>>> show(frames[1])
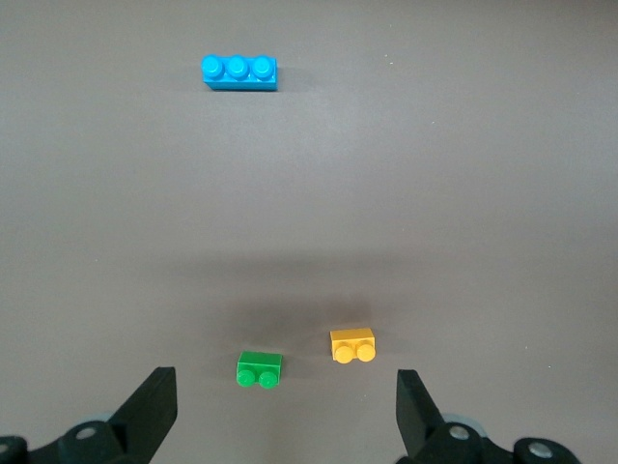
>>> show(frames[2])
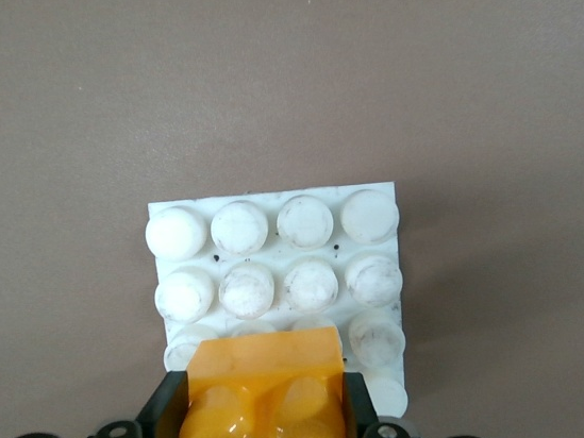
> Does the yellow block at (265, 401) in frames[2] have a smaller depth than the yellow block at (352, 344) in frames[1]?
yes
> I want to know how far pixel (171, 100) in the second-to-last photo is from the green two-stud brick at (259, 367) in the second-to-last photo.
40.0 cm
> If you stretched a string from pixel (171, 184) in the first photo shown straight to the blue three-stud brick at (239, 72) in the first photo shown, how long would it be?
18.4 cm
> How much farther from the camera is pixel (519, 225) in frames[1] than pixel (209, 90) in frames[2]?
34.9 cm
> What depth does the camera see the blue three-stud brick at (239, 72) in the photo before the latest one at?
47.3 cm
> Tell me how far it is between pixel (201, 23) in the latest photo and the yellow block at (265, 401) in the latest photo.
17.8 cm
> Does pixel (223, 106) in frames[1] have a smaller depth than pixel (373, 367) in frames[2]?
no
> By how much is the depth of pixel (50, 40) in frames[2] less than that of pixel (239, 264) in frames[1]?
35.1 cm
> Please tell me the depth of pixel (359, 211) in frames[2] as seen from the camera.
19.6 cm
